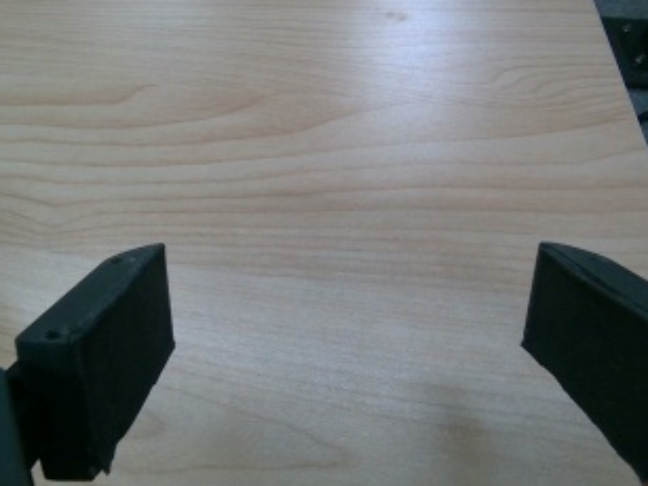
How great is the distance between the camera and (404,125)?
180 mm

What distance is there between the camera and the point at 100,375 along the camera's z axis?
0.067m

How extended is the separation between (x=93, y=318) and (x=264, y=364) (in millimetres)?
68

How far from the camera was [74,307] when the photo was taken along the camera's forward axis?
2.75 inches

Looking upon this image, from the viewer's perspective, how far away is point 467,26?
0.216 meters

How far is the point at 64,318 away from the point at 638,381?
0.086 meters

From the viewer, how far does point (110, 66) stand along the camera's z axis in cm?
20.1

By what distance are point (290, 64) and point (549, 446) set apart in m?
0.171

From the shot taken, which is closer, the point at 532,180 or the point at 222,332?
the point at 222,332

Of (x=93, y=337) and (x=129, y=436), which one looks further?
(x=129, y=436)

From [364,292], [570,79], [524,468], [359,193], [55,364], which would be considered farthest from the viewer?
[570,79]

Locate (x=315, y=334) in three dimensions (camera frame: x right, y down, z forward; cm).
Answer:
(-0.3, 2.7, 13.4)

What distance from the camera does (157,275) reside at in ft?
0.291

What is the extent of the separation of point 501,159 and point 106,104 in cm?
15.9

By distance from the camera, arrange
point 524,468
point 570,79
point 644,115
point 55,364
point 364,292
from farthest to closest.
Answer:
1. point 644,115
2. point 570,79
3. point 364,292
4. point 524,468
5. point 55,364

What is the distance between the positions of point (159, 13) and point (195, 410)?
19.4 cm

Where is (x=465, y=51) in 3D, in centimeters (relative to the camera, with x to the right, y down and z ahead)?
(6.3, -8.5, 20.5)

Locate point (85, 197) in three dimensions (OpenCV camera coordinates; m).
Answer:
(-0.085, -0.016, 0.161)

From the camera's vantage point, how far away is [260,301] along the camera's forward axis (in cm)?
14.0

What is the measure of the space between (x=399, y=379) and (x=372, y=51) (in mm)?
146

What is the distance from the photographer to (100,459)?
0.067m

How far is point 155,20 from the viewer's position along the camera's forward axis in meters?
0.221

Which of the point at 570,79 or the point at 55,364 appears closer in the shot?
the point at 55,364
